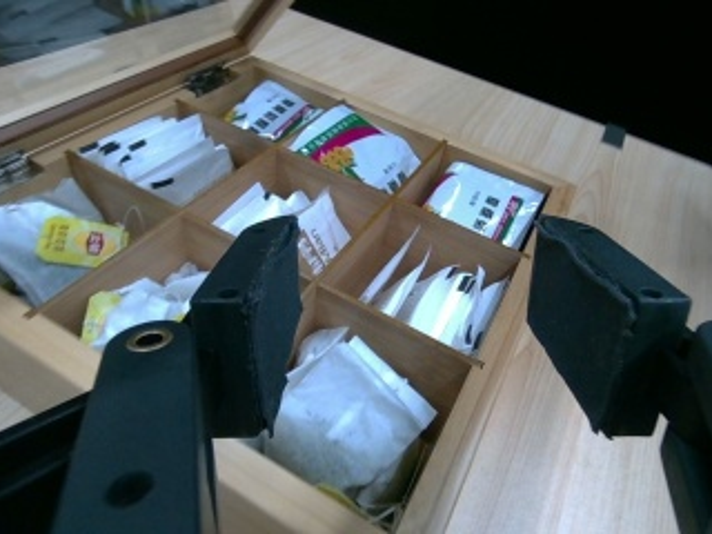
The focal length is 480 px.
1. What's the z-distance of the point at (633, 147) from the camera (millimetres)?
475 millimetres
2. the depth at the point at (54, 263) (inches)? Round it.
8 inches
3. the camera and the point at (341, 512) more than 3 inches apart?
yep
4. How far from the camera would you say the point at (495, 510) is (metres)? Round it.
0.21 metres
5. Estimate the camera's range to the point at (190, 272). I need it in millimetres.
222 millimetres
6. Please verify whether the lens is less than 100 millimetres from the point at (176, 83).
nope
